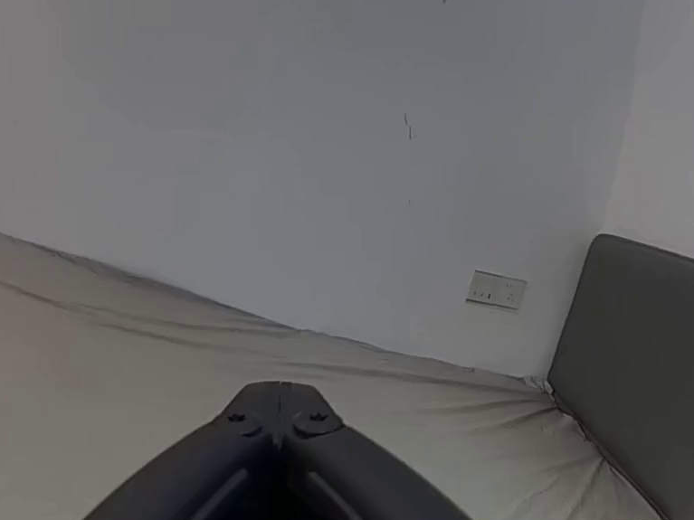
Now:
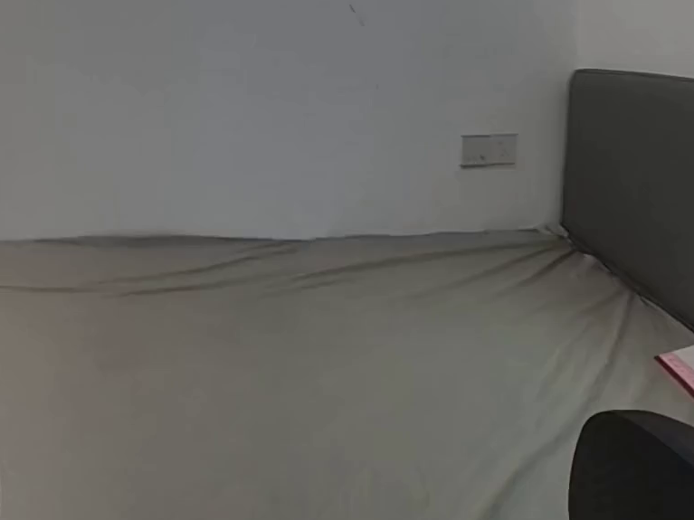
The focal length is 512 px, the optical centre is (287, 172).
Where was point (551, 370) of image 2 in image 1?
[509, 515]
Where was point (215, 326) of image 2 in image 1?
[189, 384]
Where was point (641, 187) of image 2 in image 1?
[636, 360]
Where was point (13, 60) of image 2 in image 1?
[71, 66]
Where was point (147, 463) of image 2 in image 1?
[89, 495]
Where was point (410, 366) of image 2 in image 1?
hidden
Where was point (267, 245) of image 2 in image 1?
[258, 322]
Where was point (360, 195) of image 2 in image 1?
[362, 301]
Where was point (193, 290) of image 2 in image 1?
[175, 343]
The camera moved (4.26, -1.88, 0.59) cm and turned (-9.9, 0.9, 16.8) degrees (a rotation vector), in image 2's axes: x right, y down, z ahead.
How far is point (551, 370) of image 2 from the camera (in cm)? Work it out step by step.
In image 1: (509, 515)
Lens distortion: too large to triangulate
Depth by eye ≈ 79.6 cm
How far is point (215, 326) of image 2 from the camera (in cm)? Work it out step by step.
In image 1: (189, 384)
Lens distortion: too large to triangulate
Depth by eye ≈ 102.9 cm
